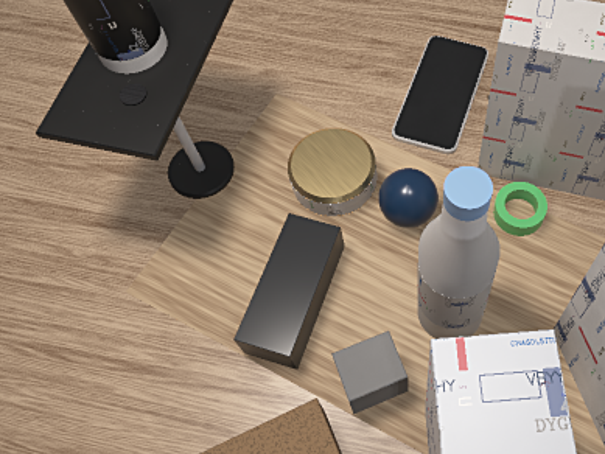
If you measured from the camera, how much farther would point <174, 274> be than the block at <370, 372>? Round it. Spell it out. Twelve centimetres.
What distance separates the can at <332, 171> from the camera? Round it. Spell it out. Sixty-five centimetres.
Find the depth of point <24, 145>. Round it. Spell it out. Seventy-six centimetres.
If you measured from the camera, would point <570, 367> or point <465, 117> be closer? Point <570, 367>.
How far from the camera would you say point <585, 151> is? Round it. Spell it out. Fifty-seven centimetres.
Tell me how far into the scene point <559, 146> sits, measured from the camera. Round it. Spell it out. Fifty-eight centimetres.
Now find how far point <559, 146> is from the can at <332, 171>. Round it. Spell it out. Twenty-one centimetres.
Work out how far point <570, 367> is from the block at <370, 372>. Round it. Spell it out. Eighteen centimetres.
